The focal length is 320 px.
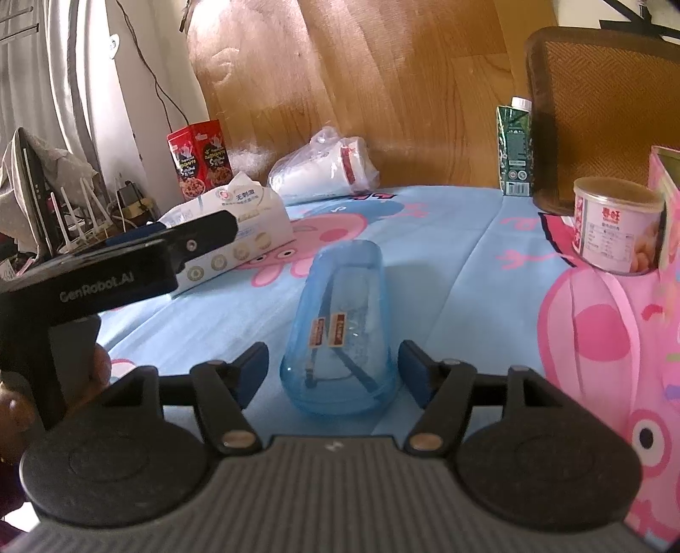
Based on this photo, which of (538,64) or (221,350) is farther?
(538,64)

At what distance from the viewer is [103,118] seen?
2.301 feet

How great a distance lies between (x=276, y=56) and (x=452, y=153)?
38.1cm

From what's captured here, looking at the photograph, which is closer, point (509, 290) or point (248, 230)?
point (509, 290)

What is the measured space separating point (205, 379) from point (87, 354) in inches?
3.93

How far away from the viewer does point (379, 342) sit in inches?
5.04

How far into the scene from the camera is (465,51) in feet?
1.12

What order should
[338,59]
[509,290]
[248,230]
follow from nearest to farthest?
[509,290] < [248,230] < [338,59]

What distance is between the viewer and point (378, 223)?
331mm

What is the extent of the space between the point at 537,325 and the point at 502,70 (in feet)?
1.26

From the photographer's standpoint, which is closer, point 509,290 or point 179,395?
point 179,395

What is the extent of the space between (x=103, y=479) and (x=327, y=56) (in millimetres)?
588

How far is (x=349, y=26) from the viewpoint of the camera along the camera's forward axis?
0.40 metres

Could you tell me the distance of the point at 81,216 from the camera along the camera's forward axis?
66.2 centimetres

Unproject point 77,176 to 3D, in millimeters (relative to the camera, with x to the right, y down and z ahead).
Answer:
(-713, -271, 639)

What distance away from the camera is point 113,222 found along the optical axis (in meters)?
0.68

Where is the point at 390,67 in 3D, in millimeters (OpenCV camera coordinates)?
(89, -321, 415)

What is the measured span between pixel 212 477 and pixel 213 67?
2.566 feet

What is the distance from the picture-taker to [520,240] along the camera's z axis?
0.772 feet

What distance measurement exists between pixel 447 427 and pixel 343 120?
0.55 meters

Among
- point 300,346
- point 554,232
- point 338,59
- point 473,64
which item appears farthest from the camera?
point 338,59

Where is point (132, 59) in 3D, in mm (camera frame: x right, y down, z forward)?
(-541, -578, 578)

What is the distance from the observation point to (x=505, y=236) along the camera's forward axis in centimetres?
24.6
